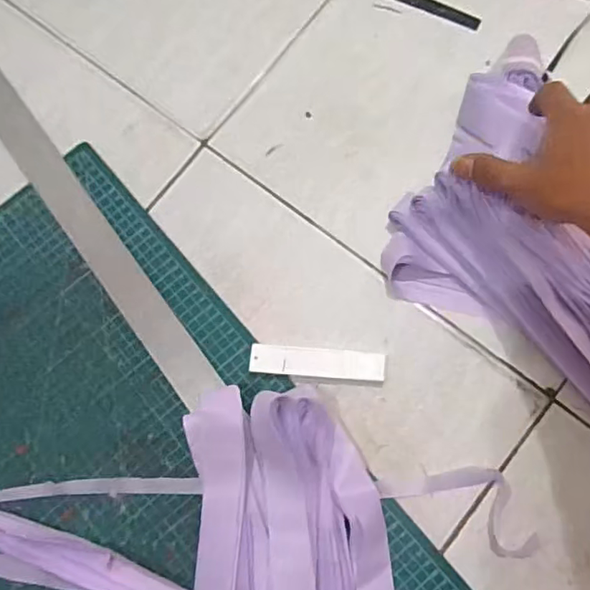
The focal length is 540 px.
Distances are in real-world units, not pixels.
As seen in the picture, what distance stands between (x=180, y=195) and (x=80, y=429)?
0.764 feet

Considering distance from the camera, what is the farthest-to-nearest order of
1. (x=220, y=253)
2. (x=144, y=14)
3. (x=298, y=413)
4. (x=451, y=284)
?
1. (x=144, y=14)
2. (x=220, y=253)
3. (x=451, y=284)
4. (x=298, y=413)

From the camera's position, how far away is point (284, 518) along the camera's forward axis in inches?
16.09

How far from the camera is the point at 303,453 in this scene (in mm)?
419

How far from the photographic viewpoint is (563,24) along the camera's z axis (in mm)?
516

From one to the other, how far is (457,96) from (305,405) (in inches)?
12.75

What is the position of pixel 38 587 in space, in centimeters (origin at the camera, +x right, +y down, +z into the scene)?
(-21.2, 24.4, 45.4)

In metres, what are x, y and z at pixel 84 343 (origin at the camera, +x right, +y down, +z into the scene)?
(-0.188, 0.046, 0.516)

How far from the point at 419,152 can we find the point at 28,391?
414 millimetres

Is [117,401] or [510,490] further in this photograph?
[117,401]

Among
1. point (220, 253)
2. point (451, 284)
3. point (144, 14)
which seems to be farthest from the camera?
point (144, 14)

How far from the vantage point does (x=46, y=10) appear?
639 mm

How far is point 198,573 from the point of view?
42.9 centimetres

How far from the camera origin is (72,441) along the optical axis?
0.492 metres

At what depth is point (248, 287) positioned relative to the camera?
0.510 meters

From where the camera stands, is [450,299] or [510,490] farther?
[450,299]

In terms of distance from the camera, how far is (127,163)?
55.7 cm

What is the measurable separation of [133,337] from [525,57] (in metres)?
0.431

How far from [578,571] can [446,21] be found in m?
0.514

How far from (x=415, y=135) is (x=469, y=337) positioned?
0.637 feet

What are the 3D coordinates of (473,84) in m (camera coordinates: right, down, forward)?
(0.160, -0.186, 0.492)

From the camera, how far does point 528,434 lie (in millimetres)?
433
